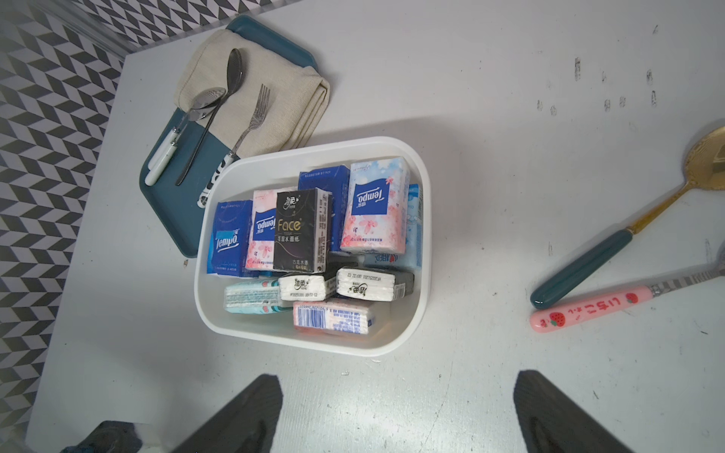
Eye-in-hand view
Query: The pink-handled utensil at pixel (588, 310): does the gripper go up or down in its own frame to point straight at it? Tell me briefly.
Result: Move down.
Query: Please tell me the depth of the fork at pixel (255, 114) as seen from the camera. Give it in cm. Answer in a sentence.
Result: From the viewpoint of this photo, the fork at pixel (255, 114) is 33.1 cm away.
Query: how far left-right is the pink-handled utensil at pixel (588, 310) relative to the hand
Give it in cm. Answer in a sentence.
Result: Seen from the wrist camera, the pink-handled utensil at pixel (588, 310) is offset from the fingertips by 15.5 cm to the right.
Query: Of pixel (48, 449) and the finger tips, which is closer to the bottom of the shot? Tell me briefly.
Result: Pixel (48, 449) is nearer the bottom of the shot than the finger tips.
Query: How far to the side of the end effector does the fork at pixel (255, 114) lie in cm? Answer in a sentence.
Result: The lateral shift required before the jaws line up with the fork at pixel (255, 114) is 16.4 cm to the left.
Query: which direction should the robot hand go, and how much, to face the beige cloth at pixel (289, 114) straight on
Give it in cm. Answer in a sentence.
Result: For a straight-on approach to the beige cloth at pixel (289, 114), shift the end effector 11.1 cm to the left and 7.2 cm up.
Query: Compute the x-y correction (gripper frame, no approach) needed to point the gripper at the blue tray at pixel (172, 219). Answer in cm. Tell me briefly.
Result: It's 31.5 cm to the left and 6.5 cm down.
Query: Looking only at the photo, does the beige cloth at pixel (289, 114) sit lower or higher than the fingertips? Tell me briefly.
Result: The beige cloth at pixel (289, 114) is higher in the photo.
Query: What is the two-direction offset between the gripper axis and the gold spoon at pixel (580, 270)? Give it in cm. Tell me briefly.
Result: Go 15.4 cm to the right and 2.5 cm down.
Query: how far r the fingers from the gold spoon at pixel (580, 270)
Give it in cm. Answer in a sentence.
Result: The gold spoon at pixel (580, 270) sits 18.9 cm from the gripper's fingertips.
